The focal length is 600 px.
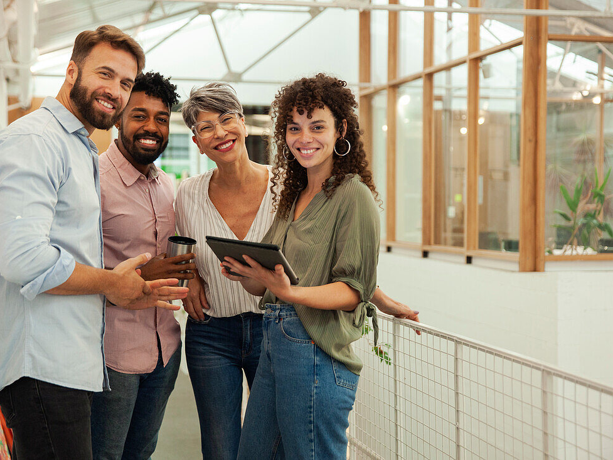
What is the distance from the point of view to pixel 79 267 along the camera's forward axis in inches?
57.2

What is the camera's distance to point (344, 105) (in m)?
1.69

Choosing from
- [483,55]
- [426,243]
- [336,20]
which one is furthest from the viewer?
[336,20]

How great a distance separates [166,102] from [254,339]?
0.88 metres

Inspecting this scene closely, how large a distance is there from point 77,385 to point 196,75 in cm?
1001

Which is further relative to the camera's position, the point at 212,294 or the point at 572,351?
the point at 572,351

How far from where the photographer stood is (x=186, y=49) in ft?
35.5

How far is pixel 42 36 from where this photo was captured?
7353mm

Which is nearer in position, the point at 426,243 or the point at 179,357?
the point at 179,357

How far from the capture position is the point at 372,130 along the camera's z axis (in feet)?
29.8

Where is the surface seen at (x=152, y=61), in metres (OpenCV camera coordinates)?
(-2.74, -3.00, 10.65)

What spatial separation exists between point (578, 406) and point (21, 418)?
15.3 feet

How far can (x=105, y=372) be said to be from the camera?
5.35 feet

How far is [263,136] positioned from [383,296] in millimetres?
703

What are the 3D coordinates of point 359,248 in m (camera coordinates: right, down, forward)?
(0.14, 0.05, 1.53)

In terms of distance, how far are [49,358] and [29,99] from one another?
26.1 feet

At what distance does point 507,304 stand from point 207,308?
13.3ft

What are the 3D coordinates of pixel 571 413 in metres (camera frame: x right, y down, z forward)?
(2.19, 1.52, 4.90)

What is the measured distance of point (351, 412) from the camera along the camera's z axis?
9.85 ft

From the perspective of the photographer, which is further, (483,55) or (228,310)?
(483,55)

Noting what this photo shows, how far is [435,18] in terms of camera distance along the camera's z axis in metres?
7.15

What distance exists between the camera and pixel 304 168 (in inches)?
73.3

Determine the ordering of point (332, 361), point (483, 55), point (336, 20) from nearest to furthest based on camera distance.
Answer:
1. point (332, 361)
2. point (483, 55)
3. point (336, 20)
